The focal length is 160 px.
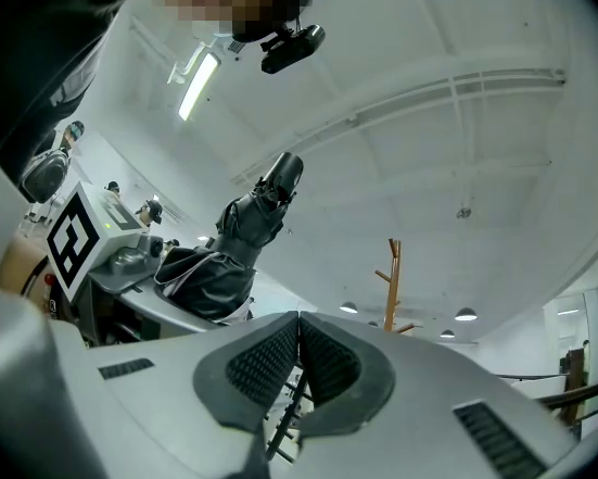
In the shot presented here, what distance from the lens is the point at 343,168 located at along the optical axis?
8.409 ft

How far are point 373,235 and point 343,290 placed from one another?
10.812 feet

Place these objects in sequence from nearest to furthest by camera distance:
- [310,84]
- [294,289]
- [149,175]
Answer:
[310,84]
[149,175]
[294,289]

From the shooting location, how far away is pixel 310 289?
215.51 inches

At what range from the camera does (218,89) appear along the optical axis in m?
1.826

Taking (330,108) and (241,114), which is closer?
(330,108)

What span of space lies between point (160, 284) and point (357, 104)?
226.2 cm

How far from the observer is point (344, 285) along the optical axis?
19.645 ft

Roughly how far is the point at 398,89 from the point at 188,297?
225.4cm

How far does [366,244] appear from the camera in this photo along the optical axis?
13.025 feet

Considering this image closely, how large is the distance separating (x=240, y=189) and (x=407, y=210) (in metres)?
3.670

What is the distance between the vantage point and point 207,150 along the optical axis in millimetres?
3133

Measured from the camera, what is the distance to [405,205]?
263.3 centimetres

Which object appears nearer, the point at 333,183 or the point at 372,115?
the point at 372,115

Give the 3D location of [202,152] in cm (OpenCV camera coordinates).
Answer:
(-219.7, -193.9, 308.9)

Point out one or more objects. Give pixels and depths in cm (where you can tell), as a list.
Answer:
- strip light (198,80)
- wooden coat rack (392,289): 60.1 cm

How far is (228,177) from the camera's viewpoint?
11.526 feet

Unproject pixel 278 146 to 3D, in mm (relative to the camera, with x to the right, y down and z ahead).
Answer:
(-334, -1502, 2384)
